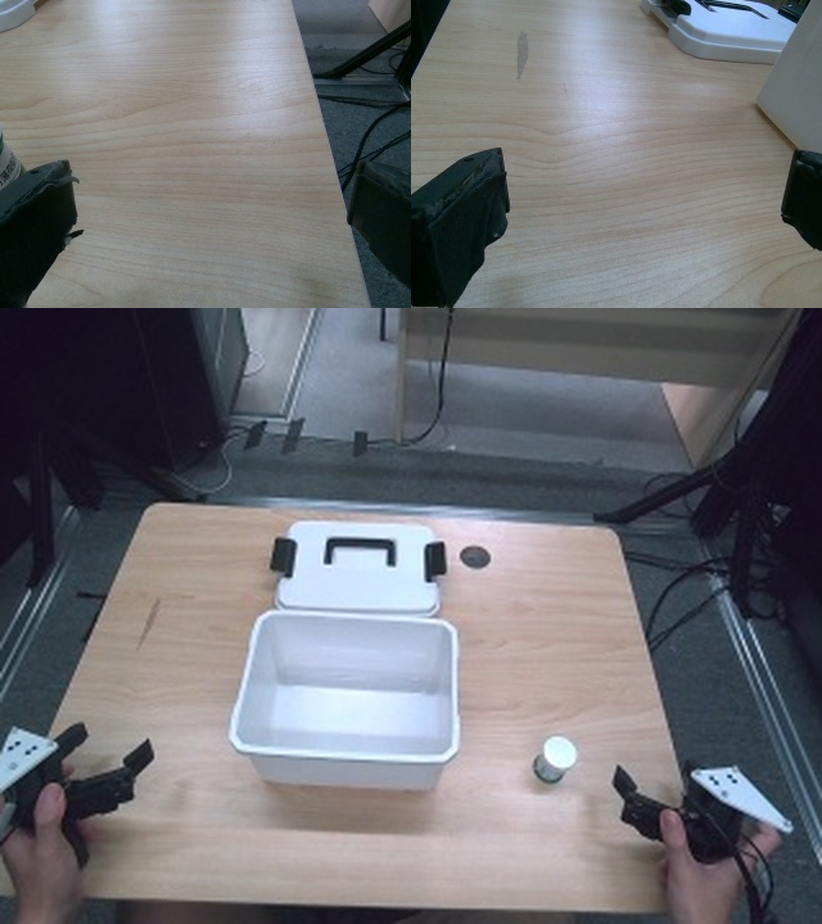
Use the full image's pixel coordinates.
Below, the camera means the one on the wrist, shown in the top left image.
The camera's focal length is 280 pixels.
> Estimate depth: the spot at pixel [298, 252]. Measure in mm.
118
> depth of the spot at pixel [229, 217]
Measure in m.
0.131
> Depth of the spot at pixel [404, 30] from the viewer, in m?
0.985
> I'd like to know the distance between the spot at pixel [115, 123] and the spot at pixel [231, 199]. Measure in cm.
9.5
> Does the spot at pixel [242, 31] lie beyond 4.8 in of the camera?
yes
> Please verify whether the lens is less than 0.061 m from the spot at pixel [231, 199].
no
